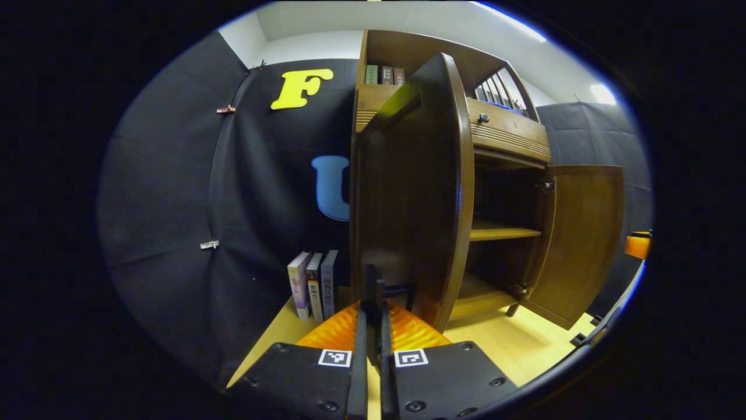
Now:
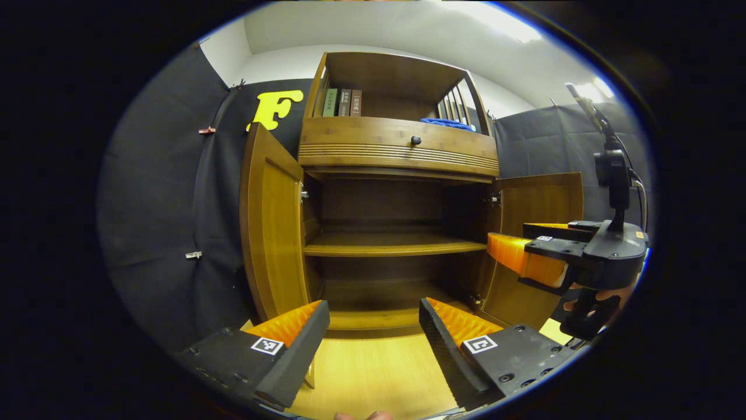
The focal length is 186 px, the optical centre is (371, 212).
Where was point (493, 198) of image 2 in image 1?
[546, 184]
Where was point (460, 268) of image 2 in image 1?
[505, 256]
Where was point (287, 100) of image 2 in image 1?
[315, 78]
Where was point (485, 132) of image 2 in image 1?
[533, 118]
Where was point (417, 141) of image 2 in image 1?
[485, 119]
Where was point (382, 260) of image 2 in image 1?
hidden
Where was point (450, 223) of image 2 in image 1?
[494, 210]
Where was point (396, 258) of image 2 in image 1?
hidden
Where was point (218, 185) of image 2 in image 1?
[239, 167]
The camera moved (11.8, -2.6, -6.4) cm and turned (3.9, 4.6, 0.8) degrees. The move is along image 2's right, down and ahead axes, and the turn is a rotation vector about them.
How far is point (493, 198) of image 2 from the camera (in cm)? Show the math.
Match in image 1: (546, 184)
Lens distortion: too large to triangulate
Depth by eye ≈ 46.2 cm
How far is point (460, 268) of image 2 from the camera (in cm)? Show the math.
Match in image 1: (505, 256)
Lens distortion: too large to triangulate
Depth by eye ≈ 66.9 cm
